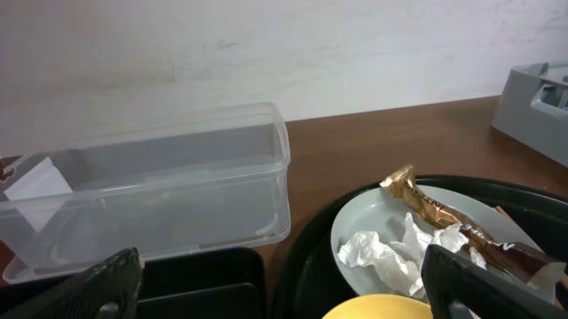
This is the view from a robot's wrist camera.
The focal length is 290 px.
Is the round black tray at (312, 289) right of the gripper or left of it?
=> Confirmed: right.
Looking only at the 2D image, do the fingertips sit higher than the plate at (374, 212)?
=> No.
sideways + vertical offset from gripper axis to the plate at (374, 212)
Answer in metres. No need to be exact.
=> In the gripper's own frame, pointing the fingers straight at the plate at (374, 212) calls for a shift of 0.11 metres right and 0.13 metres down.
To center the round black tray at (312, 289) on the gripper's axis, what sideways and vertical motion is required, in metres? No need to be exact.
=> The gripper should go 0.03 metres right and 0.16 metres down.
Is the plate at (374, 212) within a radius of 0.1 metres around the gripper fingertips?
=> No
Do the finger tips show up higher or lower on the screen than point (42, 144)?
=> The finger tips are lower in the picture.
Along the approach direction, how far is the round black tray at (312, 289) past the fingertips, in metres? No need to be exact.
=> Close to 0.12 metres.
